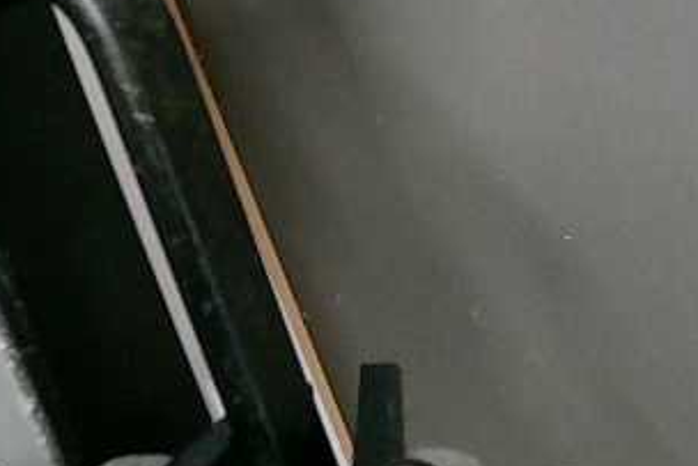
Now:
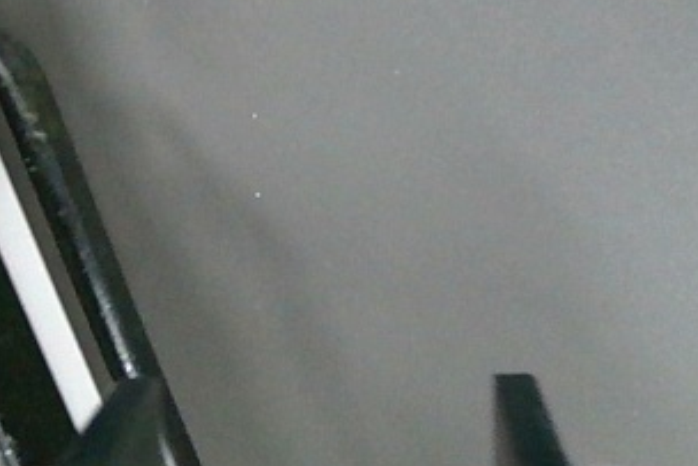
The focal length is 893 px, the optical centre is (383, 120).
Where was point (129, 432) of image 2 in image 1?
on the gripper
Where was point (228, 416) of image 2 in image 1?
[695, 407]
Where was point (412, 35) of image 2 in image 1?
out of view
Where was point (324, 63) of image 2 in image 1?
out of view
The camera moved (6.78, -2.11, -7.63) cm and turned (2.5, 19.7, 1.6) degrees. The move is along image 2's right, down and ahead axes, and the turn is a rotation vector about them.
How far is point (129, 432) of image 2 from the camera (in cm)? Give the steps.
In image 1: it moves with the camera, so can't triangulate
Estimated depth ≈ 14.0 cm
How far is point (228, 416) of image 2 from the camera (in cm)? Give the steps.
In image 1: (695, 407)
Lens distortion: small
Corrected for the turn = (695, 407) rotated by (-2.5, -19.7, -1.6) degrees = (386, 429)
Parallax in x = 386 - 228 = 158 px
Pixels from centre = 386 - 383 = 3 px
Depth = (focal length * move right - pixels from centre * move ahead) / parallax = (893 * 6.78 - 3 * (-7.63)) / 158 = (6054.54 - (-22.89)) / 158 = 6077.43 / 158 = 38.5 cm
